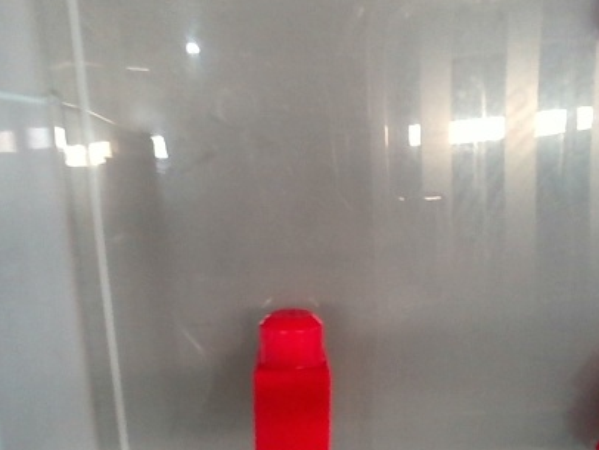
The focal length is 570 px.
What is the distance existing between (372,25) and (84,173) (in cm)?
13.8

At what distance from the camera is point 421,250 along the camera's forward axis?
0.839ft

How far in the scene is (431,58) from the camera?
0.815 ft

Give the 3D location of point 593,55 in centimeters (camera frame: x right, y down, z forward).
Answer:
(12.4, -7.1, 25.0)

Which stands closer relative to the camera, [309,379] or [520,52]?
[309,379]

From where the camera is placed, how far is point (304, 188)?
25.2cm

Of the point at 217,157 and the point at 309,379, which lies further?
the point at 217,157

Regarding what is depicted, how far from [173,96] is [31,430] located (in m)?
0.170

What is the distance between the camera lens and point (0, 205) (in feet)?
0.825

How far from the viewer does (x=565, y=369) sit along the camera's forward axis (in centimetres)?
26.2

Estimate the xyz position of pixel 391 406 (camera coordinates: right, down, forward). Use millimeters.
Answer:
(43, 85, 262)

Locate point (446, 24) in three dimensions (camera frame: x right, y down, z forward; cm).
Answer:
(6.1, -8.3, 24.7)

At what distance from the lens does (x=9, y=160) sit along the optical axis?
249 mm

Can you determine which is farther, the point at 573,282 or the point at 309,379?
the point at 573,282

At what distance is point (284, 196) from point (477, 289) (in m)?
0.097

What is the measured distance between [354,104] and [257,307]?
9.8cm

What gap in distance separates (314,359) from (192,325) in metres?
0.065

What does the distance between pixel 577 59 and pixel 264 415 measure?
197mm

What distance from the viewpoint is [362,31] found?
0.810 feet

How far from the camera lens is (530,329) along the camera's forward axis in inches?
10.24

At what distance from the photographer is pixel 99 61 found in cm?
24.6
